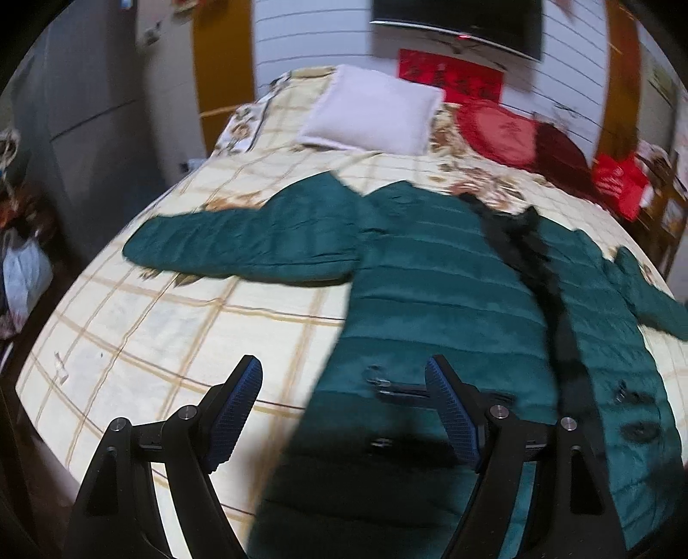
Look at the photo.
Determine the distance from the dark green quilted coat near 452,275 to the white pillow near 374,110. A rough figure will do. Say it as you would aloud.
sixty-seven centimetres
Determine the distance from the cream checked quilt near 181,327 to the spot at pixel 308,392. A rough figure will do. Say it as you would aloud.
sixteen centimetres
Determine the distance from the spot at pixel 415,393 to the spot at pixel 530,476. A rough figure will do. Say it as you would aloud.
eleven centimetres
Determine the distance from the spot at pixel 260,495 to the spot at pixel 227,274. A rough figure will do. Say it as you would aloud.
twenty-four centimetres
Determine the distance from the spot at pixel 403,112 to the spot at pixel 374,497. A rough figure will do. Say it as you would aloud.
eighty-nine centimetres
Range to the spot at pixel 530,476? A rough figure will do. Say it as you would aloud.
eleven centimetres
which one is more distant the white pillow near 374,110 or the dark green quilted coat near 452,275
the white pillow
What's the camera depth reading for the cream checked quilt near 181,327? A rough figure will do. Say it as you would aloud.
twenty-five centimetres
